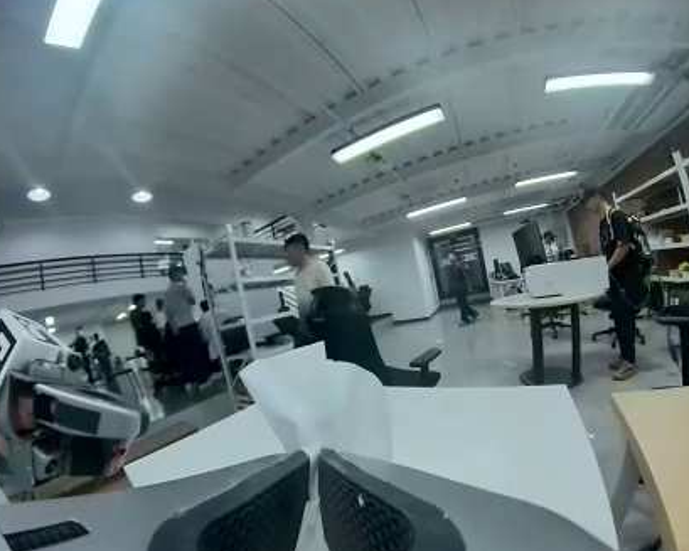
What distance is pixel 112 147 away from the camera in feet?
6.046

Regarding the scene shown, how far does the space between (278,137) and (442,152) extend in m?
2.421

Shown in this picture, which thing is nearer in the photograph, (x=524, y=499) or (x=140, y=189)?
(x=524, y=499)

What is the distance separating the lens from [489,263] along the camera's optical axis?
18.383ft

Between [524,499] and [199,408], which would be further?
[199,408]

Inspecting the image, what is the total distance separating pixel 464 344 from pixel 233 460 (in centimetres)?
390.4

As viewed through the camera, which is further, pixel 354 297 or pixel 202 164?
pixel 202 164

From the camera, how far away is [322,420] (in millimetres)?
116

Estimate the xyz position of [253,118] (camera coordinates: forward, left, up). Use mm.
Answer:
(2292, 836, 1566)

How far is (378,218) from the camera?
579.8 centimetres

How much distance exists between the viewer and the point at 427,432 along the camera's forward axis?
390 millimetres

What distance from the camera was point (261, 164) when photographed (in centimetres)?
288.7

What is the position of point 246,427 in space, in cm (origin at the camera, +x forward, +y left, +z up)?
(51.1, 23.3, -36.0)

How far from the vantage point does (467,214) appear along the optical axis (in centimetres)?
565.0

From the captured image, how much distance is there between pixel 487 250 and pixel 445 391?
5.982 m

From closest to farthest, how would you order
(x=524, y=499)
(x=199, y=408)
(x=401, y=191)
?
(x=524, y=499) < (x=199, y=408) < (x=401, y=191)

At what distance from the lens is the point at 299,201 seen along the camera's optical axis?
445.8 cm

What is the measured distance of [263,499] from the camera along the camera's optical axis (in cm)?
6.1

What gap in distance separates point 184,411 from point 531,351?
4125 mm

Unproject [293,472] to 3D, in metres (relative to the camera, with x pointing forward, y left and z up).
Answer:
(0.079, 0.018, -0.076)

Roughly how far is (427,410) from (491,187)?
561.9 centimetres

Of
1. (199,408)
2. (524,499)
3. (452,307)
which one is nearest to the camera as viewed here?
(524,499)

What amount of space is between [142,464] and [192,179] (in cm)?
337.6
